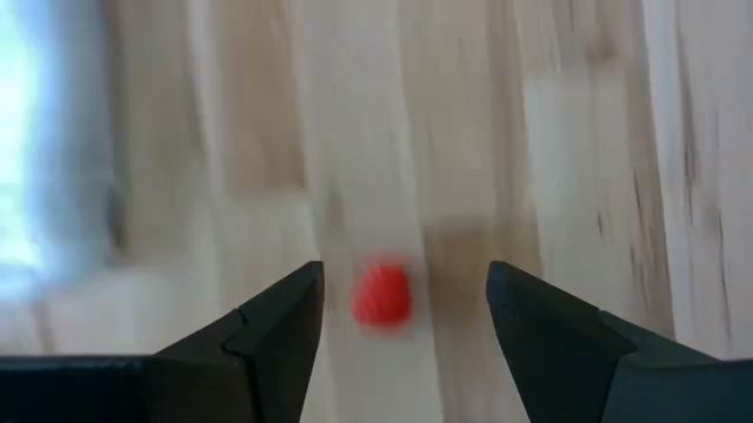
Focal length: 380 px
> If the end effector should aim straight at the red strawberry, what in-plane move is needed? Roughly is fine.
left: 1 cm; down: 2 cm
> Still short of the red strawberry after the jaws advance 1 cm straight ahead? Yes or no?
yes
